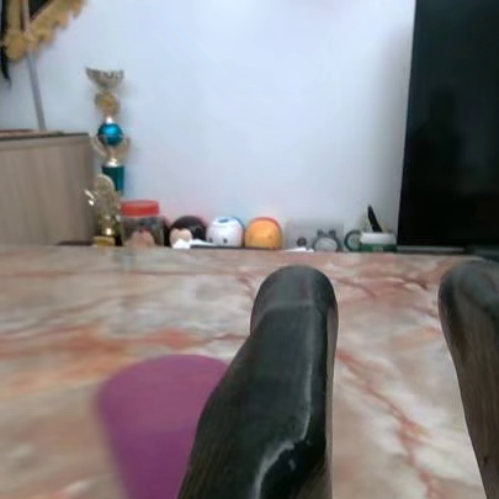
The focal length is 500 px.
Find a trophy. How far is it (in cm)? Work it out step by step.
Location: (110, 142)
Edge pixels: (105, 70), (113, 185)
Size in the image = √((113 - 105)² + (185 - 70)²) = 115 px
Actual size ≈ 30.2 cm
Depth = focal length · actual size / size in the image = 500 · 30.2 / 115 = 131.3 cm
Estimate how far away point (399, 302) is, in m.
0.63
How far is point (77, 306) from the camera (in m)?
0.59
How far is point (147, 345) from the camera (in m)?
0.49
